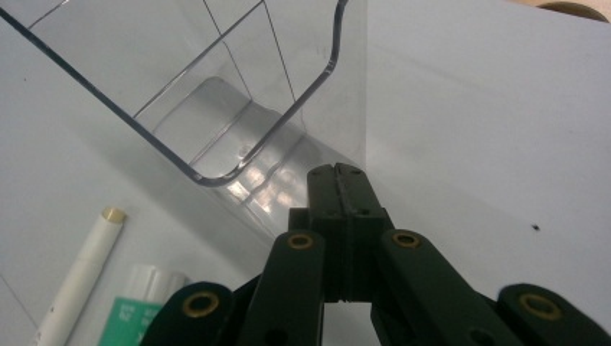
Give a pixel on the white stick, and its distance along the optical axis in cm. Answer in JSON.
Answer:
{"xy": [79, 274], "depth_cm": 15.6}

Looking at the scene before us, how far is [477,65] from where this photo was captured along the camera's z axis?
0.581 feet

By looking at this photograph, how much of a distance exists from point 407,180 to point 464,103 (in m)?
0.06

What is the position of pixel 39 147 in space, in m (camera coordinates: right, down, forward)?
(-0.179, -0.017, 0.210)

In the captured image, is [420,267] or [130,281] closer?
[420,267]

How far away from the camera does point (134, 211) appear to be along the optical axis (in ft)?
0.57

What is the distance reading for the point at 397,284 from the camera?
62 mm

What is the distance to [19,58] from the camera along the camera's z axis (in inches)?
10.35

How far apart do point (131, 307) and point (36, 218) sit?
0.11 metres

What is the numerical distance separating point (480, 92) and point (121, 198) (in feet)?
0.68

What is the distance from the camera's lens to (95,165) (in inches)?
7.62

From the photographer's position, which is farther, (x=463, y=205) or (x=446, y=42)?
(x=446, y=42)

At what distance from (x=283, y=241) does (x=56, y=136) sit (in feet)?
0.72

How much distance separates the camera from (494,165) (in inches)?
5.84

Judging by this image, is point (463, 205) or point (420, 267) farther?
point (463, 205)

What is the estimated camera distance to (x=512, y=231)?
133 millimetres

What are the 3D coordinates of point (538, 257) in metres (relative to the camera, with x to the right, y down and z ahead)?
(0.095, 0.035, 0.127)

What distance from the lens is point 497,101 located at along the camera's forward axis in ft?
0.54
